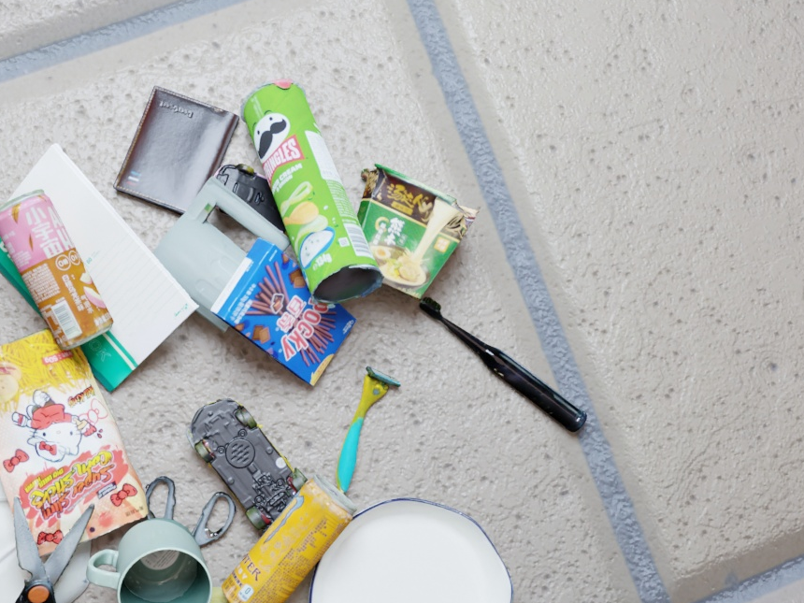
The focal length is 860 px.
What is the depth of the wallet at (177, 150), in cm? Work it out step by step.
Opposite edges: (198, 101), (155, 205)
True span across the line of sight ≈ 11.8 cm
Span in the image = √((198 − 155)² + (205 − 101)²) = 113 px
Distance = focal length × true span ÷ span in the image = 860 × 11.8 ÷ 113 = 89.8 cm
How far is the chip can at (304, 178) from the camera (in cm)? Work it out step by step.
Opposite edges: (265, 84), (353, 298)
True span across the line of sight ≈ 22.5 cm
Span in the image = √((353 − 265)² + (298 − 84)²) = 231 px
Distance = focal length × true span ÷ span in the image = 860 × 22.5 ÷ 231 = 83.8 cm
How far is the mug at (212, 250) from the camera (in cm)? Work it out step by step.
Opposite edges: (268, 185), (186, 292)
True span across the line of sight ≈ 13.4 cm
Span in the image = √((268 − 186)² + (292 − 185)²) = 135 px
Distance = focal length × true span ÷ span in the image = 860 × 13.4 ÷ 135 = 85.4 cm
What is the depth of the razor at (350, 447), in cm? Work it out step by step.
Opposite edges: (390, 376), (337, 484)
True span across the line of sight ≈ 12.5 cm
Span in the image = √((390 − 337)² + (484 − 376)²) = 120 px
Distance = focal length × true span ÷ span in the image = 860 × 12.5 ÷ 120 = 89.6 cm
